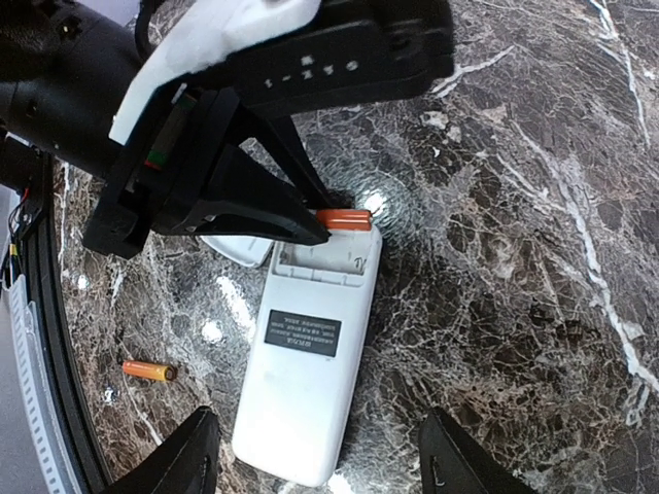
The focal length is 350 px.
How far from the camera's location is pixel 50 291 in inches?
11.17

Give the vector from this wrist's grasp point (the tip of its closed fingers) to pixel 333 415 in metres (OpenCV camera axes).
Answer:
(0.005, 0.023, 0.052)

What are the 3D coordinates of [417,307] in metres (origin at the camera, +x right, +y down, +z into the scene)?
(0.047, 0.029, 0.164)

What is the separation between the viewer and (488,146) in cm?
17.2

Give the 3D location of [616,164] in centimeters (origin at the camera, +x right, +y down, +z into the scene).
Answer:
(16.1, -4.6, 14.2)

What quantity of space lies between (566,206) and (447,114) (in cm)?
8.5

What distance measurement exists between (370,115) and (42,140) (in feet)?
0.571

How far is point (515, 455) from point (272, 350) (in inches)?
5.03

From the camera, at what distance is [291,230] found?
0.510 feet

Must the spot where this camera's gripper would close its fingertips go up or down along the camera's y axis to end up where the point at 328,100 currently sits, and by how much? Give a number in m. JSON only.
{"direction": "up", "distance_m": 0.084}

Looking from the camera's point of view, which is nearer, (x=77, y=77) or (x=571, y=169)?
(x=77, y=77)

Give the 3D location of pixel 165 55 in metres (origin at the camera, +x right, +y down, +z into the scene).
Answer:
(-0.035, -0.044, 0.067)

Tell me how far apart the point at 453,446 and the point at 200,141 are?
112mm

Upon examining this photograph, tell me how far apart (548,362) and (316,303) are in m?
0.114

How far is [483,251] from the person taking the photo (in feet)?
0.522

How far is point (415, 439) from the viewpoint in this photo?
146 millimetres

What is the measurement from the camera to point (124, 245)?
4.19 inches

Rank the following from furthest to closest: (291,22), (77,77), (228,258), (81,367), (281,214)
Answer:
(81,367) > (228,258) > (281,214) > (77,77) > (291,22)

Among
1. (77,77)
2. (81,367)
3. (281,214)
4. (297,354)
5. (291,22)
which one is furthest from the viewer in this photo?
(81,367)

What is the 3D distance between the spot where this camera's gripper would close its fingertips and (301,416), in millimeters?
62

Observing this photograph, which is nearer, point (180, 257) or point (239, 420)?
point (239, 420)

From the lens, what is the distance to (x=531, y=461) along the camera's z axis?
0.122 meters

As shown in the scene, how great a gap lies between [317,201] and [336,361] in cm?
7.5

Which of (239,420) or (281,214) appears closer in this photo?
(281,214)

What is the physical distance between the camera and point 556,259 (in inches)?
5.69

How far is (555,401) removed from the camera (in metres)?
0.127

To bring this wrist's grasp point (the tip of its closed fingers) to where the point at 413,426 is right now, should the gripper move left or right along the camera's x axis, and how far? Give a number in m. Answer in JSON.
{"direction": "right", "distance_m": 0.044}
